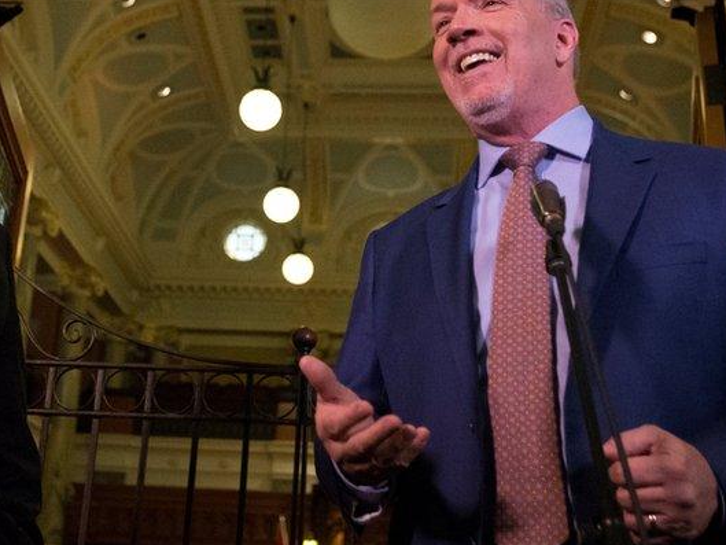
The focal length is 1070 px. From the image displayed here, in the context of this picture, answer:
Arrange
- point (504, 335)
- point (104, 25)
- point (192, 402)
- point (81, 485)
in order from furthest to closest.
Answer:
point (81, 485) > point (104, 25) > point (192, 402) > point (504, 335)

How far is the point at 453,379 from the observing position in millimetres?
1776

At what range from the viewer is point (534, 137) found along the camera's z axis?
2058 millimetres

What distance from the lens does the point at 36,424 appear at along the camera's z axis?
479 inches

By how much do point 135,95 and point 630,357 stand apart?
13.1m

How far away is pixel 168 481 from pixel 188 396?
4.02 feet

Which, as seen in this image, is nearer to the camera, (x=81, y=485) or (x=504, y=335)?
(x=504, y=335)

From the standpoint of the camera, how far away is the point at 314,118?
15.8 meters

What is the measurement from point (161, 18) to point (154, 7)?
0.29 m

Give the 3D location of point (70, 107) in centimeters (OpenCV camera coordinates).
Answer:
(-357, -202, 1281)

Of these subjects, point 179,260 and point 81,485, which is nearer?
point 81,485

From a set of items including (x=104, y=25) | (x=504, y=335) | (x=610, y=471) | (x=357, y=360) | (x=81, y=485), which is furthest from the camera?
(x=81, y=485)

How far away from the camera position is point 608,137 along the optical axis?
2.00m

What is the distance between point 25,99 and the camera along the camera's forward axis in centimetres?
1058

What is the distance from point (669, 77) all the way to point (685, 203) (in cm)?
1058

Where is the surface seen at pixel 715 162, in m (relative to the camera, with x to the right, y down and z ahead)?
(0.60, -0.19, 1.92)

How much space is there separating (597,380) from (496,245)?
0.61 metres

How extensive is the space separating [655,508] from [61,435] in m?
12.5

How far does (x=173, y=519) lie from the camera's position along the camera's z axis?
1201cm

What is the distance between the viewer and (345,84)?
1497 centimetres

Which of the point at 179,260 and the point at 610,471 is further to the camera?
the point at 179,260

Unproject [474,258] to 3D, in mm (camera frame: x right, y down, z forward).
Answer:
(197, -25, 1960)

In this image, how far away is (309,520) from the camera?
1263 centimetres
